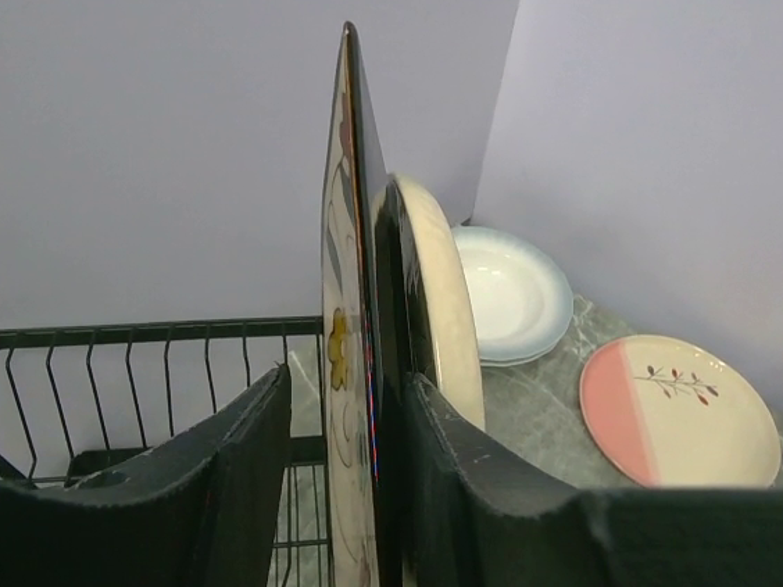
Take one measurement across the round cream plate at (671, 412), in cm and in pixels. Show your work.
True span ≈ 21.2 cm
Opposite edges: (582, 411), (768, 411)
Span in pixels = 768 − 582 = 186 px
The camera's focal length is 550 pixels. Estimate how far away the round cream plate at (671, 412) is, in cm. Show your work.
Distance = focal length × true span / span in pixels = 550 × 21.2 / 186 = 62.7 cm
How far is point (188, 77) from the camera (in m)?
0.36
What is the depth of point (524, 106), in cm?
65.6
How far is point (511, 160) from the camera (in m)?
0.71
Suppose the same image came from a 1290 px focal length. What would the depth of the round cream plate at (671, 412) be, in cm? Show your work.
Distance = focal length × true span / span in pixels = 1290 × 21.2 / 186 = 147.0 cm
